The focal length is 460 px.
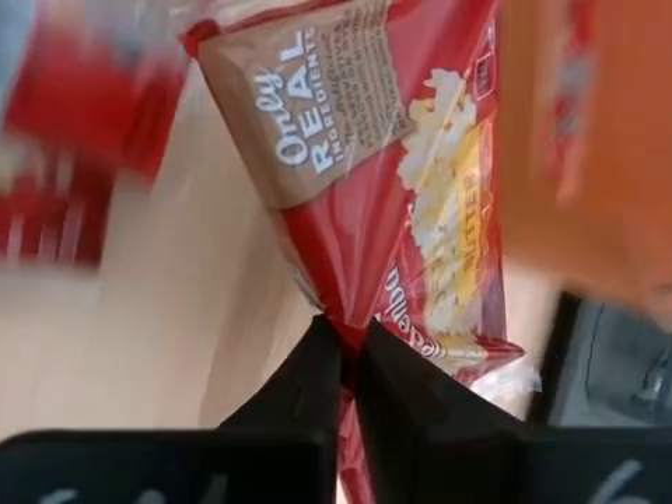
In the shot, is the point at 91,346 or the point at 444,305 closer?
the point at 444,305

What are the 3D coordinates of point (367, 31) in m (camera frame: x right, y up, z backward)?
(0.006, 0.043, -0.088)

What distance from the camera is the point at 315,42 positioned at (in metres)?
0.082

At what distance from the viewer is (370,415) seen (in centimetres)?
8.7

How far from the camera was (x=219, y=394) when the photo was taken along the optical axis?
206 millimetres

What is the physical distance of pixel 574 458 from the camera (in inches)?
1.44

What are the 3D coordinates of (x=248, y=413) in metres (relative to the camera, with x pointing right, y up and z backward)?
(-0.012, -0.022, -0.061)

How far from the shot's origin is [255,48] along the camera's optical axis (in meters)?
0.075

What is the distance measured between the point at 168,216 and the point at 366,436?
12.8 centimetres

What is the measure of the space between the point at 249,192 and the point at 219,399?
9.6cm

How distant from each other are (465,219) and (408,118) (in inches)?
1.84

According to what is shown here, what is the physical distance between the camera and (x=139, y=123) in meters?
0.161

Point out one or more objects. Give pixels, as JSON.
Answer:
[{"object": "basket", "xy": [619, 140]}]

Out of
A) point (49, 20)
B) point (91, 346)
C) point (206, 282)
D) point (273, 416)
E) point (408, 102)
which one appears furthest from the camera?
point (206, 282)

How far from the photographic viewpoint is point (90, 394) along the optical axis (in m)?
0.171

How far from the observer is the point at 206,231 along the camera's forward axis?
192 mm

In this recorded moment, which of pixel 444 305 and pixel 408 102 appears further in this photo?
pixel 444 305
